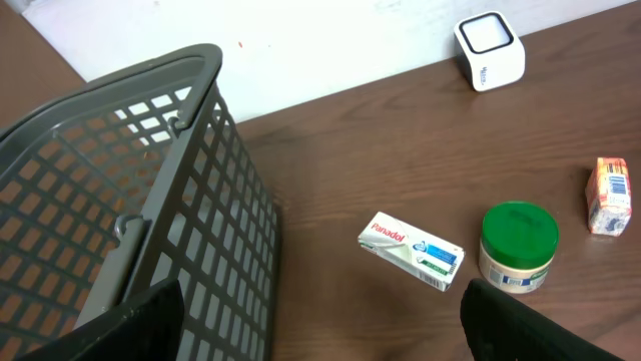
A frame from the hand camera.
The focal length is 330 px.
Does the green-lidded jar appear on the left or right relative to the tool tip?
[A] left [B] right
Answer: B
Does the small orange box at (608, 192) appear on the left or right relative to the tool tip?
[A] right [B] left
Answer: A
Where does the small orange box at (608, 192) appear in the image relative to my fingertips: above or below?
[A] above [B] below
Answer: A
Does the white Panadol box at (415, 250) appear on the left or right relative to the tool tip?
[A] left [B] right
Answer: B
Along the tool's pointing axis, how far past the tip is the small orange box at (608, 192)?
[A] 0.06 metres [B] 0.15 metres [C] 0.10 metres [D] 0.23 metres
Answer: D
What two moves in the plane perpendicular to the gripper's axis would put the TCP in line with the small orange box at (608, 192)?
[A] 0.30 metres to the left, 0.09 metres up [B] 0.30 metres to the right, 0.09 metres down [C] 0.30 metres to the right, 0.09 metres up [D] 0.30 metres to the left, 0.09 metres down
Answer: B
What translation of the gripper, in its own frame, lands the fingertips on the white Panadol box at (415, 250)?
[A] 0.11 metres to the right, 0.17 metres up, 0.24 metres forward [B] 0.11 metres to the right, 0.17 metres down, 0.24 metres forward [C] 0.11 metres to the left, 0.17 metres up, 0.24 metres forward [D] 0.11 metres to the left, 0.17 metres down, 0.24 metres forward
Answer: B
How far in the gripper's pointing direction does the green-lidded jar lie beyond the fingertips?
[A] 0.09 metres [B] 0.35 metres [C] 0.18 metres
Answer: C
